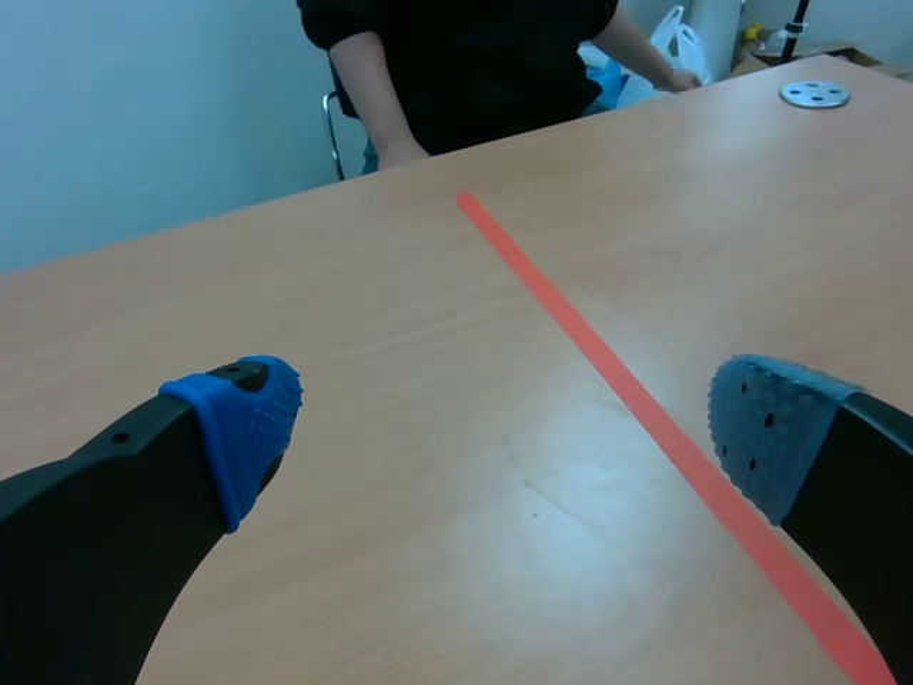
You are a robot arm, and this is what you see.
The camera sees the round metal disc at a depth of 68 cm.
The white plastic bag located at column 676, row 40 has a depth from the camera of 179 cm.
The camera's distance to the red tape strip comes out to 26 cm.
